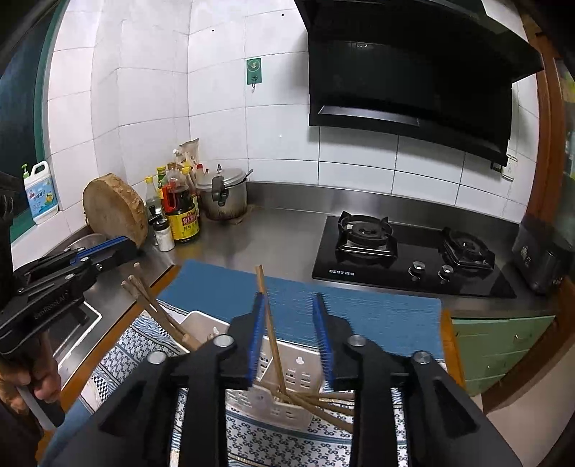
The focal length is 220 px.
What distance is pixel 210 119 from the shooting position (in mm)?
905

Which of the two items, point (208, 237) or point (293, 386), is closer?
point (293, 386)

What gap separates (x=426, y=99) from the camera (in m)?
0.562

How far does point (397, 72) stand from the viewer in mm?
542

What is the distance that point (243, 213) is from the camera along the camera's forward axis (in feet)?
3.155

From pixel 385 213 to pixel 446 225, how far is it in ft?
1.026

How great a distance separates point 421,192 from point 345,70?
1.952 feet

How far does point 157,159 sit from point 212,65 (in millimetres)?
529

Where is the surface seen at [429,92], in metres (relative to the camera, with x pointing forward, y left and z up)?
(0.541, -0.526, 0.561)

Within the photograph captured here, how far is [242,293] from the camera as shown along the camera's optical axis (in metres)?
0.505

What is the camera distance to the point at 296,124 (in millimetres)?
834

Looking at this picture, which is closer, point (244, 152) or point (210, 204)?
point (210, 204)

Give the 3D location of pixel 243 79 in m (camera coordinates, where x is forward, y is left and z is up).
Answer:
(0.772, 0.194, 0.735)

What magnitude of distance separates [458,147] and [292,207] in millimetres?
790

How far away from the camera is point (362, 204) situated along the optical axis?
908mm

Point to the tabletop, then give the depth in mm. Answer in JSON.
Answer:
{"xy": [273, 237], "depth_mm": 792}

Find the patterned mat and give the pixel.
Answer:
(284, 445)

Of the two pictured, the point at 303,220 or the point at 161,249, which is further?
the point at 303,220

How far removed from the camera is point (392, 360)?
7.1 centimetres
